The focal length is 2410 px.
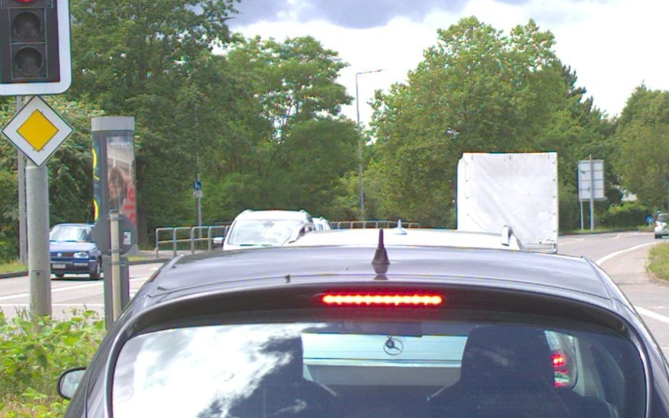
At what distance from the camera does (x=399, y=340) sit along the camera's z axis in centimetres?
503

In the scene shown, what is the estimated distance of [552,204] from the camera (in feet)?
181

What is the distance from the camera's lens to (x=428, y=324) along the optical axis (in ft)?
17.1

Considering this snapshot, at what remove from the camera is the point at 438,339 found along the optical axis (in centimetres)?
524

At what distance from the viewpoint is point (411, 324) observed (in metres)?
5.23
